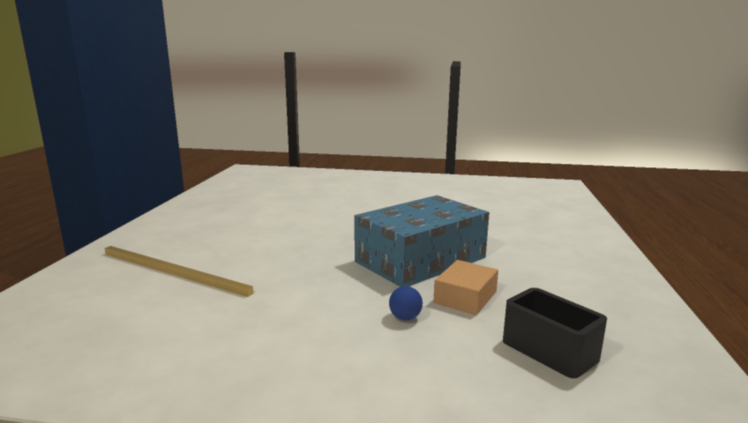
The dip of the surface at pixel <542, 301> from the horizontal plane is 90 deg.
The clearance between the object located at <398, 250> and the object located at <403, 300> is 56 millimeters.
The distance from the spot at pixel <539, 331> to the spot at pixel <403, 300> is 150 millimeters.
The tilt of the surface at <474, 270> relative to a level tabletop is 0 deg.
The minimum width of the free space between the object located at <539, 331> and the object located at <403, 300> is 94 millimeters.
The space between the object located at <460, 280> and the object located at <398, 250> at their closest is 27 millimeters.
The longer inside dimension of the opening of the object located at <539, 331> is 76 millimeters.
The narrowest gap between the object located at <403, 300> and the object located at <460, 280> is 33 millimeters.
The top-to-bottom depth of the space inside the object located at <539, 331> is 42 millimeters.
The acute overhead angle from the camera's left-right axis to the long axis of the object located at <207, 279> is 28 deg.
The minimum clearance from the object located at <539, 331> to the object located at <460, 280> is 51 millimeters.
